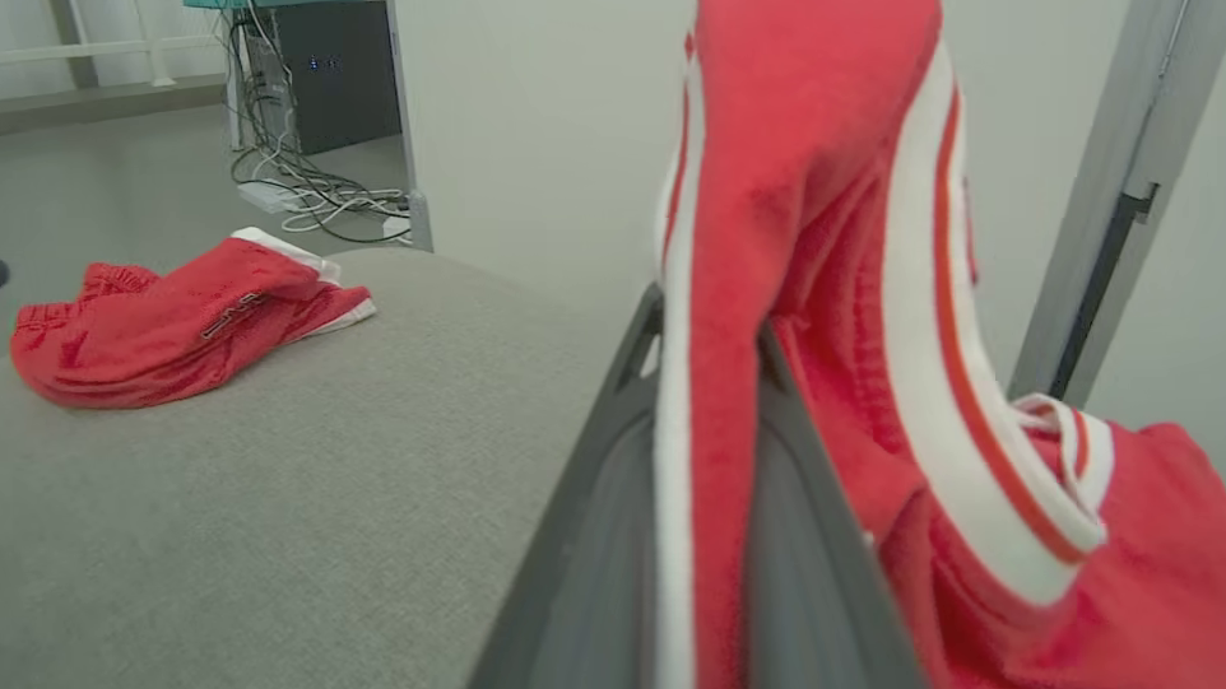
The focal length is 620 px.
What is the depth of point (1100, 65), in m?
0.469
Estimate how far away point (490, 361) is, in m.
0.440
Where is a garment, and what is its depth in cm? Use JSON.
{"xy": [152, 336], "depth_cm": 37.6}
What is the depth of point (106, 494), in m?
0.307
